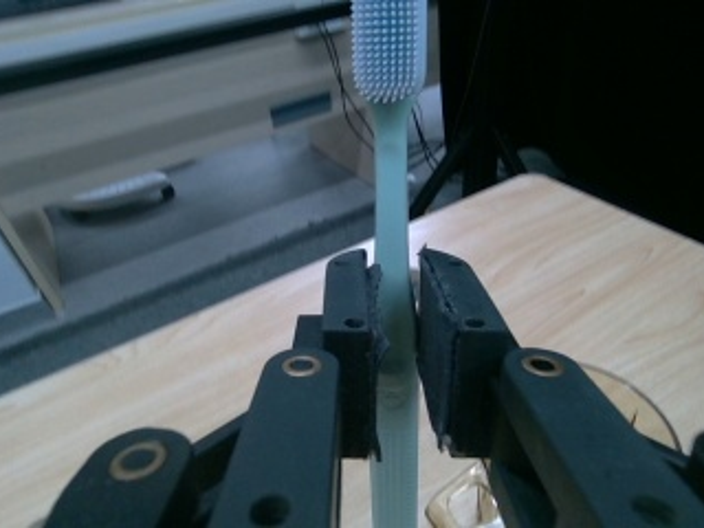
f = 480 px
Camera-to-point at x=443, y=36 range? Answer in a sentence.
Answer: In this image, the depth of the point at x=443, y=36 is roughly 139.1cm.
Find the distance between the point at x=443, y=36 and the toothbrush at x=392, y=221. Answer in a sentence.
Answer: The direct distance between the point at x=443, y=36 and the toothbrush at x=392, y=221 works out to 146.8cm.
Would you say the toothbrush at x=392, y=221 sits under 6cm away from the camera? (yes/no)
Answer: no
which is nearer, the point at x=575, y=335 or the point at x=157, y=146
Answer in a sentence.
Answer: Measured from the camera, the closer of the point at x=575, y=335 and the point at x=157, y=146 is the point at x=575, y=335.
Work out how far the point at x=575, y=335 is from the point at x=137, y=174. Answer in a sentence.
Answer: The segment joining the point at x=575, y=335 and the point at x=137, y=174 has a length of 132.6cm.
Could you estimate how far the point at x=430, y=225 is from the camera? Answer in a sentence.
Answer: From where the picture was taken, the point at x=430, y=225 is about 51.9cm away.
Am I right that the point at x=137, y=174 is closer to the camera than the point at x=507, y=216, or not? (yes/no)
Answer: no
